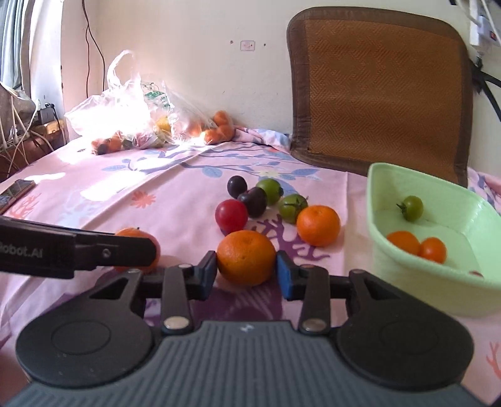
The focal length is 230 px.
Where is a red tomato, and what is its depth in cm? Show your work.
Location: (230, 215)
Edge pixels: (215, 221), (247, 209)
Apparent span = √((247 - 215)² + (221 - 209)²) = 34 px
True span ≈ 2.9 cm
Distance from the camera = focal length · true span / apparent span = 230 · 2.9 / 34 = 19.6 cm
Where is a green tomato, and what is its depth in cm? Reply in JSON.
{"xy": [413, 207], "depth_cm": 20.0}
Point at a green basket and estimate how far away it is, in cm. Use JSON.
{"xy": [407, 281], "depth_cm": 11.2}
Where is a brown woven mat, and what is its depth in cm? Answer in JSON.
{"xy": [379, 91], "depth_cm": 33.6}
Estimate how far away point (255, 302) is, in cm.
13.9
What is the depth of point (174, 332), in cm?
5.2
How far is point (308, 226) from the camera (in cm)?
18.0
